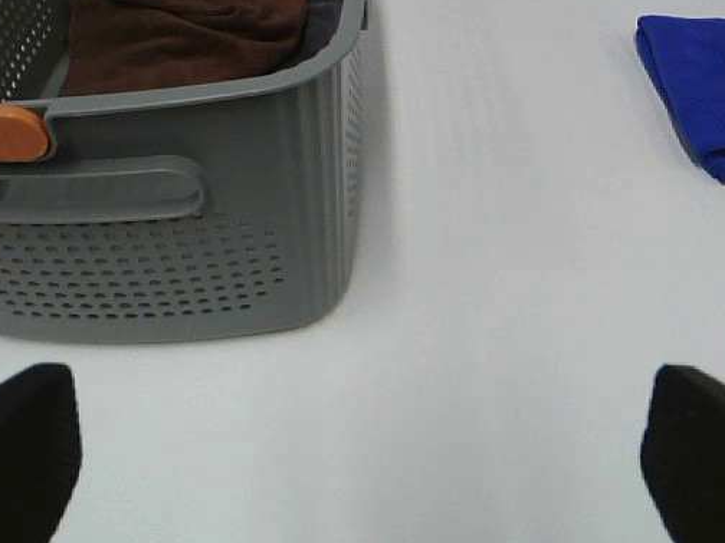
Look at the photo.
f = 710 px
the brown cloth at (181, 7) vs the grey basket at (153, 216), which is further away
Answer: the brown cloth
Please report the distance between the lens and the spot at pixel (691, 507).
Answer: ~0.110 meters
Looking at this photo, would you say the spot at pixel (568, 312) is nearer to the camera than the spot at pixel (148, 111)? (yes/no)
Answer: no
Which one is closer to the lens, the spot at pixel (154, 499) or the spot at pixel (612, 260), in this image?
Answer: the spot at pixel (154, 499)
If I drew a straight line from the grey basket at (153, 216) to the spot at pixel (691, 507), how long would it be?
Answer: ~0.244 meters
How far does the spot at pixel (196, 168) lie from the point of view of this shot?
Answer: ~0.282 meters
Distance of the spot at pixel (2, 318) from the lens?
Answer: ~0.385 meters
